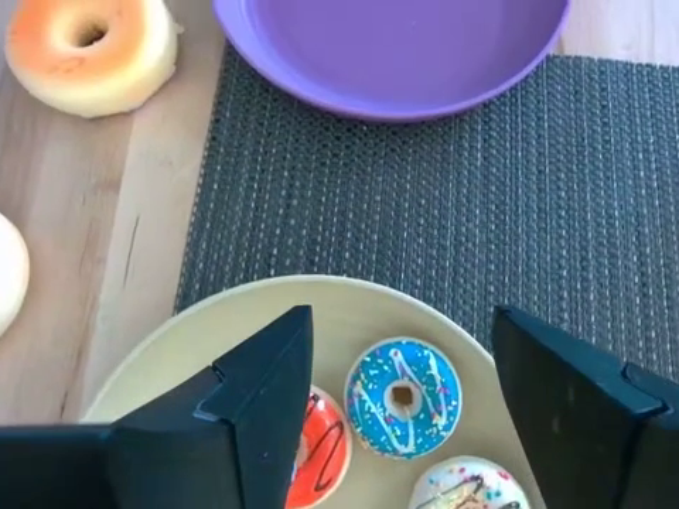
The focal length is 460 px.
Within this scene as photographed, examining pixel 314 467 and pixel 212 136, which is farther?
pixel 212 136

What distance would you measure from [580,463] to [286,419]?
49 mm

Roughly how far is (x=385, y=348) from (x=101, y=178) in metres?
0.17

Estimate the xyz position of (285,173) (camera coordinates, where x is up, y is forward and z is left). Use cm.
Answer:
(4.2, 24.2, 2.8)

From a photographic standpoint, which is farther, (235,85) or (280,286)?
(235,85)

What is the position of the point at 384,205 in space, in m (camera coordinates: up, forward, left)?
(0.025, 0.235, -0.023)

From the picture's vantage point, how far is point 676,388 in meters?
0.06

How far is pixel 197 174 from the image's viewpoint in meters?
0.24

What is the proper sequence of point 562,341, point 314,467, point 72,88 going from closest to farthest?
point 562,341, point 314,467, point 72,88

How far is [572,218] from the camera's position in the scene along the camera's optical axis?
22.8 cm

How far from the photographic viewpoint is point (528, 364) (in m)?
0.09

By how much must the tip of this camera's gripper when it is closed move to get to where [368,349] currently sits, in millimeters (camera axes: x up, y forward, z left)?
(-22, 91, 4)

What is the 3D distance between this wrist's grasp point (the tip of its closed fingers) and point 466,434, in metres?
0.11

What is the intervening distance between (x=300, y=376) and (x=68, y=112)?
224mm

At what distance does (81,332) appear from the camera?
22.6 centimetres

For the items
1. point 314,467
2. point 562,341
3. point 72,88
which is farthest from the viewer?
point 72,88

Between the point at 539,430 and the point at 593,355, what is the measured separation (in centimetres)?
1.8

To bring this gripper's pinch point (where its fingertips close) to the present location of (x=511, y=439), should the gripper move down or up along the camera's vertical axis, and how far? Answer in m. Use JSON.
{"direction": "down", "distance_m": 0.058}

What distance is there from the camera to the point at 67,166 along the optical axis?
24.9 centimetres

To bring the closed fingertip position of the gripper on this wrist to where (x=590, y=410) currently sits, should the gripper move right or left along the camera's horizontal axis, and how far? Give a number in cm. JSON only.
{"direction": "right", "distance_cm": 2.0}

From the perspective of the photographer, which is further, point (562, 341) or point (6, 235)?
point (6, 235)

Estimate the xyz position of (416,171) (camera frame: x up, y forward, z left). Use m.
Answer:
(0.043, 0.239, -0.040)

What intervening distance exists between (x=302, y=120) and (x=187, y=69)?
72mm

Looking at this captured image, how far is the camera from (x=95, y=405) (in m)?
0.19

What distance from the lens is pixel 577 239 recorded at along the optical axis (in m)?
0.23

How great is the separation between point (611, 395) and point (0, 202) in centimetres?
28.4

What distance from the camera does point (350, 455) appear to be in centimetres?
19.1
